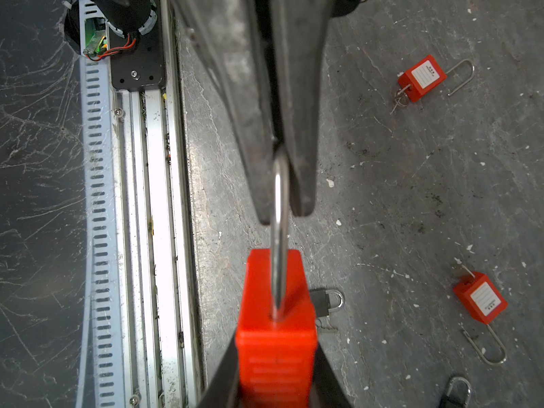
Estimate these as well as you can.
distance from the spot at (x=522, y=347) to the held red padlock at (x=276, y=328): 0.43 metres
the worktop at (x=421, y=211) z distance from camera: 0.31 metres
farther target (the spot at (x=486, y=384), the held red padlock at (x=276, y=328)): The spot at (x=486, y=384)
